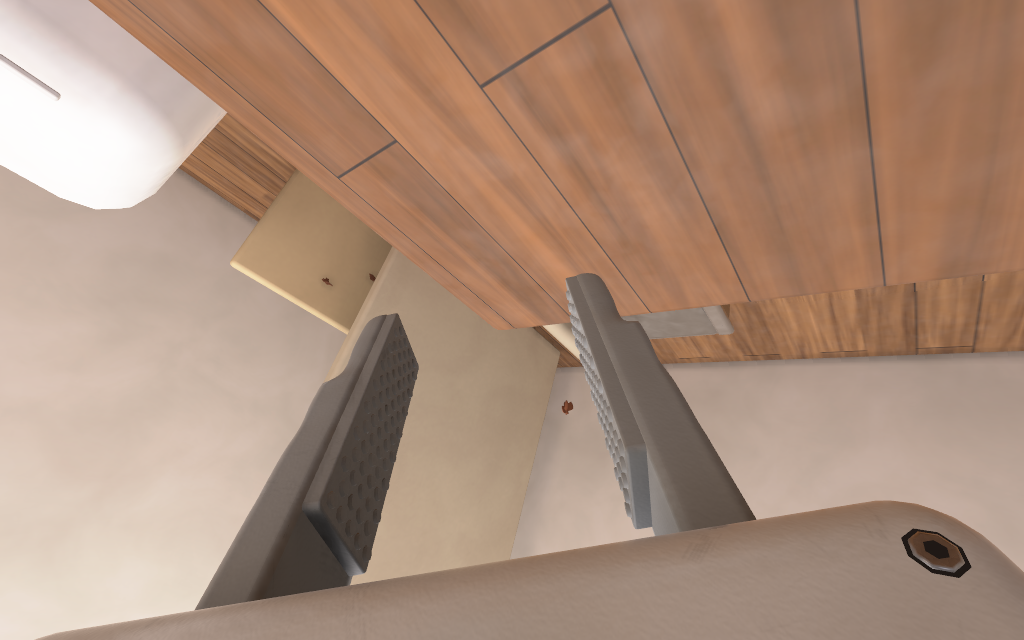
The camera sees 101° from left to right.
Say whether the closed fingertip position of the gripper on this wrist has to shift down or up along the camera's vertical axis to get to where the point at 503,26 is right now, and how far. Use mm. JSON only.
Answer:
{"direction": "up", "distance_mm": 156}

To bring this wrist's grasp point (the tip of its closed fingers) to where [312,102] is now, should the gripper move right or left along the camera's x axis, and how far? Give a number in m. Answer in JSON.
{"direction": "left", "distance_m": 0.139}

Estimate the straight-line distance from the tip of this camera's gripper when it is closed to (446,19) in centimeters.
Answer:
19.0

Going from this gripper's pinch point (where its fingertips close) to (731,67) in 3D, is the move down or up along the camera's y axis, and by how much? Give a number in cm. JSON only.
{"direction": "up", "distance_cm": 12.6}

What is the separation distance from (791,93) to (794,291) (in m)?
0.180

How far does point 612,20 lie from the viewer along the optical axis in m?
0.216

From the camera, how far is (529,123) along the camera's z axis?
0.921 ft

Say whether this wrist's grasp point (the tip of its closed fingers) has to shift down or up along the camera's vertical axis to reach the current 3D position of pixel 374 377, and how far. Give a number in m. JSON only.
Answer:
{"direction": "down", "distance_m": 0.017}

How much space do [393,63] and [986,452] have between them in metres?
1.959

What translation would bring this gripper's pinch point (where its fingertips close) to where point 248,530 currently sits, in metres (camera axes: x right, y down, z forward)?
(-0.036, 0.038, -0.075)

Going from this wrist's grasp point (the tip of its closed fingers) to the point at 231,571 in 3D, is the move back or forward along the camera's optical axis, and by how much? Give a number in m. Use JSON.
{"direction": "back", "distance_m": 0.081}

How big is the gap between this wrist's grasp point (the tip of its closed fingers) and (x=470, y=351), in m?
1.708

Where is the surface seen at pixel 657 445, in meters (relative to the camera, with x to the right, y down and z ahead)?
(0.023, 0.020, 0.068)

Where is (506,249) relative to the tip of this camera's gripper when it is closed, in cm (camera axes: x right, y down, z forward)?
(0.3, -6.4, 26.2)

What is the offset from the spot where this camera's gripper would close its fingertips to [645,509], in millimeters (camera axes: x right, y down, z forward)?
(32, 37, -68)

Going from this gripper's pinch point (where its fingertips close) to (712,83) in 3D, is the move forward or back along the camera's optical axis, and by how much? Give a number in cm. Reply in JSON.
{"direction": "forward", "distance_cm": 8.3}

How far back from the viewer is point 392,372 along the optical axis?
0.393 ft

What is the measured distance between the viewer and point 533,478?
2276 mm

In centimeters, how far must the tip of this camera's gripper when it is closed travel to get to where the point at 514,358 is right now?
191.9

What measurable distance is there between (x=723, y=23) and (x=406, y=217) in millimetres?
289
